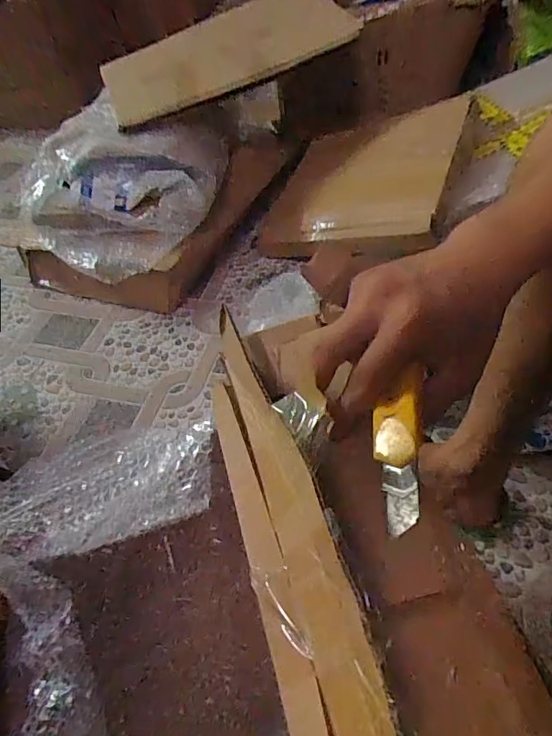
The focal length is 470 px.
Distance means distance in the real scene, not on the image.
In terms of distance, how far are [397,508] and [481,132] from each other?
95.9 centimetres

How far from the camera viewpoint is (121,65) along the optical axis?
1252 mm

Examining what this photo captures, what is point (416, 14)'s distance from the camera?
951 mm

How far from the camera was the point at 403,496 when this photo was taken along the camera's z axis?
0.755ft

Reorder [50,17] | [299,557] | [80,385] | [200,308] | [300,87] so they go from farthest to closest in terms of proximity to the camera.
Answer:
[50,17], [300,87], [200,308], [80,385], [299,557]

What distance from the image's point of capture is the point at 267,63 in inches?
56.23

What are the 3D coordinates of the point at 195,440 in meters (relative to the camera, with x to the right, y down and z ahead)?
(-0.065, 0.058, 0.374)

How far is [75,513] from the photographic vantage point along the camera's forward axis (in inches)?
14.51

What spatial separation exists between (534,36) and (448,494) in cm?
109.6

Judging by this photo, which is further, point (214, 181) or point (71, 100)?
point (71, 100)

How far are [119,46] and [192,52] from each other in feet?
1.785

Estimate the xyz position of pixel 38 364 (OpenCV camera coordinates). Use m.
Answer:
(-0.448, -0.006, 0.882)

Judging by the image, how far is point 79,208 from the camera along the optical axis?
2.989 feet

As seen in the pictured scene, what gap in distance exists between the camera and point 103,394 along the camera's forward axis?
0.829 metres

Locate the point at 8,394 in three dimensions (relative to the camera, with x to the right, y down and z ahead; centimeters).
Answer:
(-48.1, 4.7, 84.3)

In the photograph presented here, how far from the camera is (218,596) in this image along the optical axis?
0.482 metres

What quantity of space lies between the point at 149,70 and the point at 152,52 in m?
0.047

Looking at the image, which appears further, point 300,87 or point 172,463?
point 300,87

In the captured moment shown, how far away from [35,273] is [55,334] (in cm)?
20.6

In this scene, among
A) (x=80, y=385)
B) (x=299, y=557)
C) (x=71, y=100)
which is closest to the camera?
(x=299, y=557)

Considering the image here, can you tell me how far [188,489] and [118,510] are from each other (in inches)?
2.24

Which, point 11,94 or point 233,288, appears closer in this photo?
point 233,288

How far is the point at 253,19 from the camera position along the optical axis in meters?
1.245
